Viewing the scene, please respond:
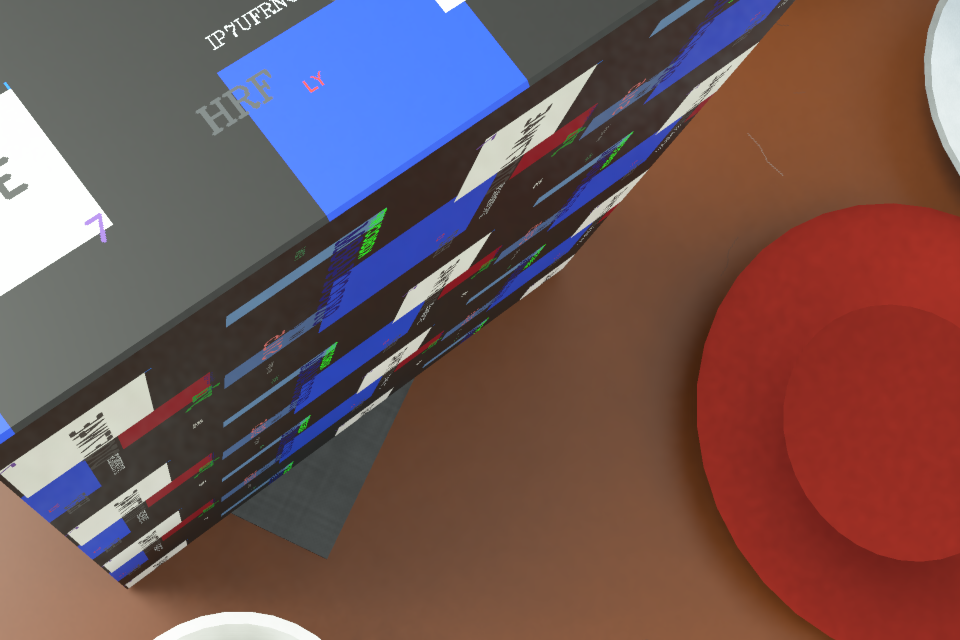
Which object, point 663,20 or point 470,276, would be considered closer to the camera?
point 663,20

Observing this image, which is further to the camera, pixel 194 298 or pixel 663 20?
pixel 663 20

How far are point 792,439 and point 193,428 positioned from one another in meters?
0.30

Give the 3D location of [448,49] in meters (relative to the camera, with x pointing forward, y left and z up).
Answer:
(0.187, 0.004, 0.039)

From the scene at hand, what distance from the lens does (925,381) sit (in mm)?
507

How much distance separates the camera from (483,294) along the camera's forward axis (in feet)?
1.27

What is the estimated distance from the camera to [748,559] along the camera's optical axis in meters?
0.46

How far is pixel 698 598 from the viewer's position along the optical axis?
0.47 metres

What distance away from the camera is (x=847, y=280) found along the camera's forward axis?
50.5 centimetres

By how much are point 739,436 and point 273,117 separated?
12.99 inches

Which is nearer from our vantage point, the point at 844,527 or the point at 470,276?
the point at 470,276

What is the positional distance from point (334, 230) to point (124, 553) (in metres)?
0.19

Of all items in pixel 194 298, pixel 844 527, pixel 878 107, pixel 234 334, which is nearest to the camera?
pixel 194 298

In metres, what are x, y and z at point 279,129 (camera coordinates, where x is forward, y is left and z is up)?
(0.180, 0.027, 0.026)

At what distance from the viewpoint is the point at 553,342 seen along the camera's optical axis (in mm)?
486

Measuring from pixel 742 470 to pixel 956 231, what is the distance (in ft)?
0.44

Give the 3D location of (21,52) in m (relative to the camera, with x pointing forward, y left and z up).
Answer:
(0.175, 0.061, 0.036)

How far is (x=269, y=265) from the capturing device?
6.97 inches

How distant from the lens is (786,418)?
49.2 centimetres

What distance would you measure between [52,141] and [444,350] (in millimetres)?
289

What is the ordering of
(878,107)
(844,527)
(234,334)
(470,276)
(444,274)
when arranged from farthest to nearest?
(878,107), (844,527), (470,276), (444,274), (234,334)

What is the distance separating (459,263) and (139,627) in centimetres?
20.8

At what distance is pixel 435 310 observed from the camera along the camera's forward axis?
0.34 m
